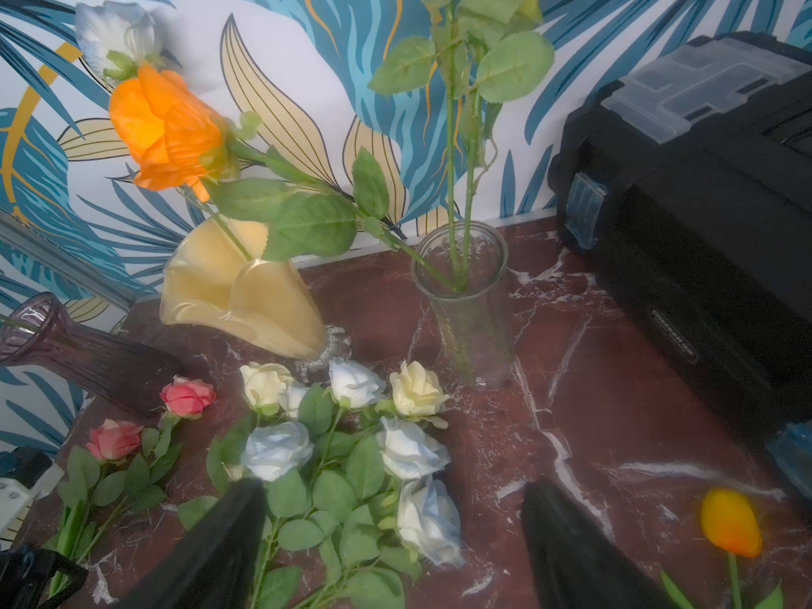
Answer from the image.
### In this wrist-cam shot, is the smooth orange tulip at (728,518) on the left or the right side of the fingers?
right

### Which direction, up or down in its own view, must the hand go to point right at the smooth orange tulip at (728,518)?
down

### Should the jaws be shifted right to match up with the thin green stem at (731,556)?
yes

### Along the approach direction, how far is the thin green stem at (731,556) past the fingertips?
approx. 0.101 m

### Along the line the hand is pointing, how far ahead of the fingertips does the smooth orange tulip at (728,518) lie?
approx. 0.113 m

